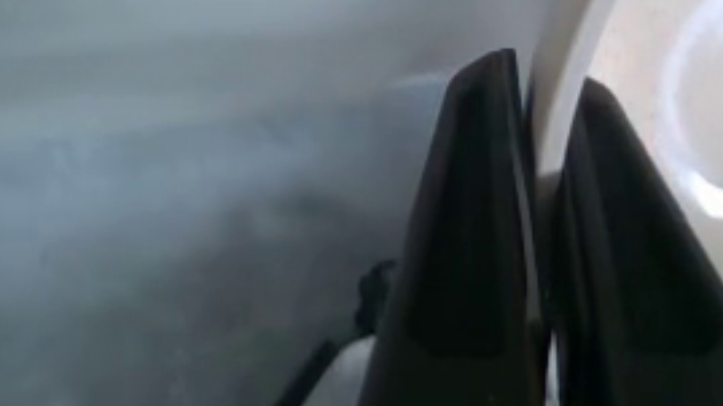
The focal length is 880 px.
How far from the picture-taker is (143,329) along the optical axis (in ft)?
2.91

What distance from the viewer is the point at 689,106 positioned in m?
0.17

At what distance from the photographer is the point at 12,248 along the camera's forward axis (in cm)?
86.5

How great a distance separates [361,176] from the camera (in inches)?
37.10

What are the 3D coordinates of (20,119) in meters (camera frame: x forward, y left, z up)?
(0.623, 0.231, 0.058)

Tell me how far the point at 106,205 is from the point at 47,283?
0.09 m

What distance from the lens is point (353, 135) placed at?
943 millimetres

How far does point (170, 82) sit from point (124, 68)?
56 millimetres

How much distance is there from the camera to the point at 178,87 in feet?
2.04

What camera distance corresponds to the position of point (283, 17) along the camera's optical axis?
1.634 feet

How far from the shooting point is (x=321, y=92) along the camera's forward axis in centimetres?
73.0

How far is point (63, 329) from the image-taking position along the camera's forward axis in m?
0.87

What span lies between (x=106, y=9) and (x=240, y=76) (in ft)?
0.64

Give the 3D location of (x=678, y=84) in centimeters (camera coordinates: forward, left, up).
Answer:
(16.9, -6.4, 2.4)

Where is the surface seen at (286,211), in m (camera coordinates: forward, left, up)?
(0.922, 0.076, -0.007)

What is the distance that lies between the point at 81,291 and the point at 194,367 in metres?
0.13
